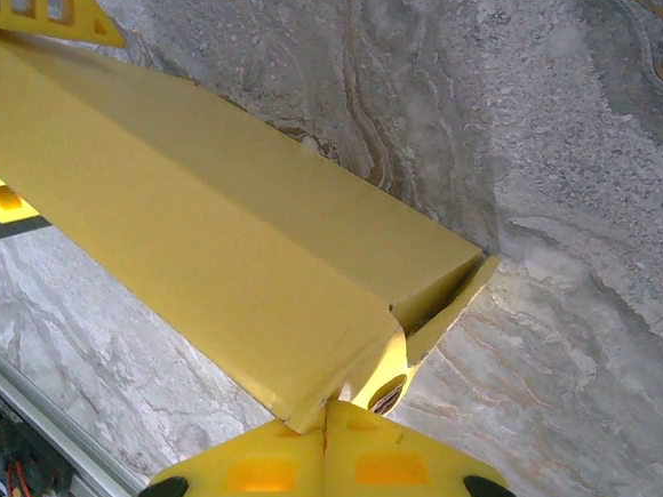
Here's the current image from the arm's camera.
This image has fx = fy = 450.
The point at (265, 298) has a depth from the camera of 10 cm.
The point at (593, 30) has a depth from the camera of 18 cm.
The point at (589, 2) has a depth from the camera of 18 cm.
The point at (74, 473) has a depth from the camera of 40 cm.
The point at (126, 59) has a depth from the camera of 30 cm.
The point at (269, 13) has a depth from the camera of 24 cm.
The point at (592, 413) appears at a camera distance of 19 cm.
